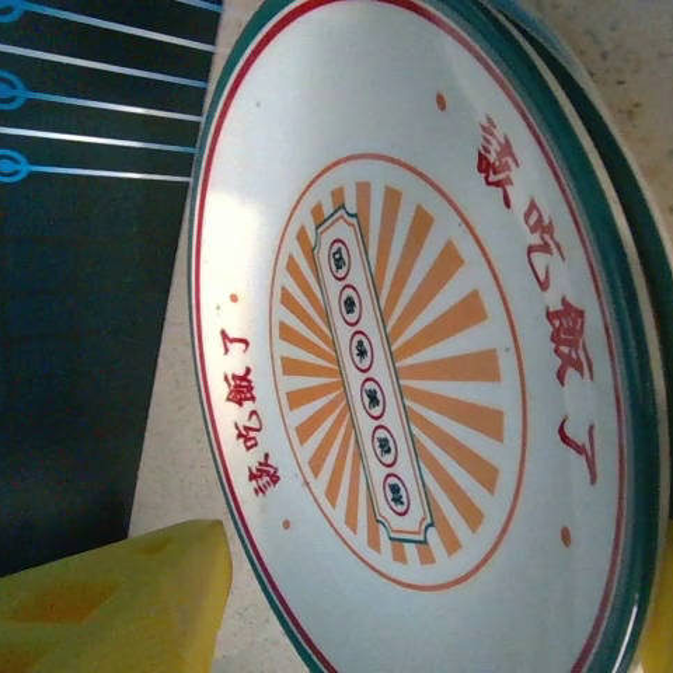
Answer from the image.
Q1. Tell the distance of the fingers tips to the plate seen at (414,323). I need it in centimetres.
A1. 6.7 cm.

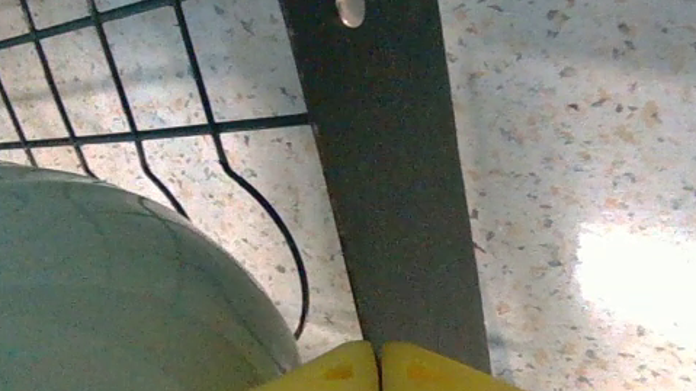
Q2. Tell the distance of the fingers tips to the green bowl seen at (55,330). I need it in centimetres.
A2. 4.9 cm.

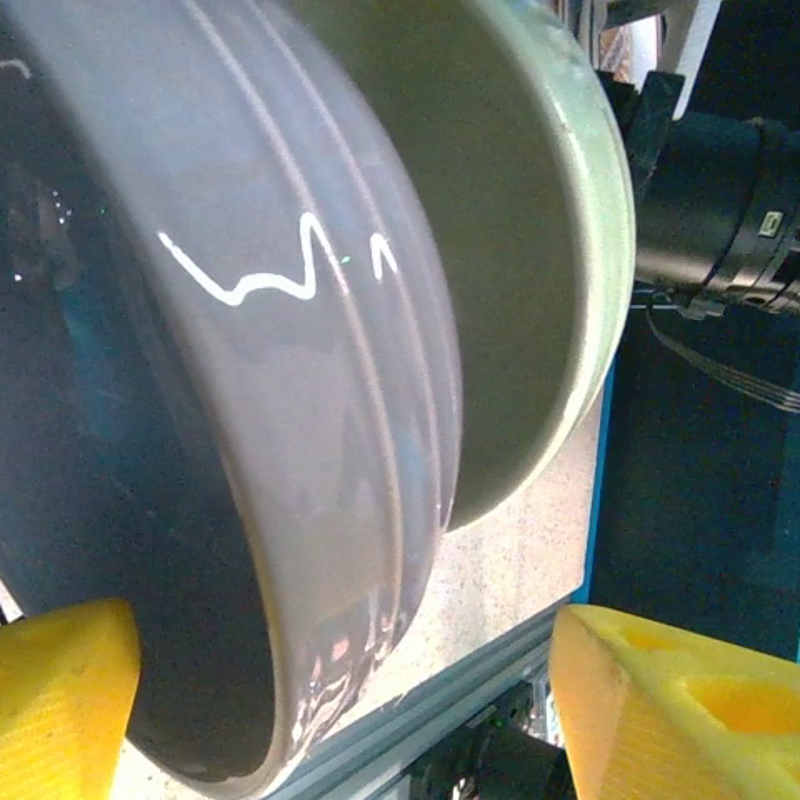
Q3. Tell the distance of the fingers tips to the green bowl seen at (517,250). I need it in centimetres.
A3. 7.7 cm.

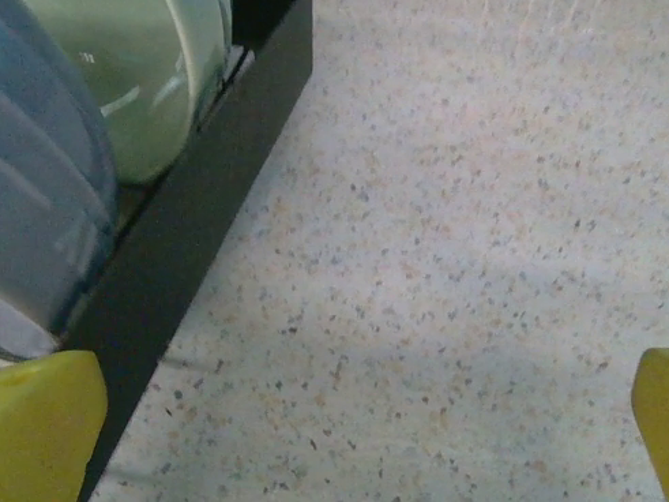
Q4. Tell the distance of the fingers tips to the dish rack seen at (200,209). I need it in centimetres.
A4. 9.3 cm.

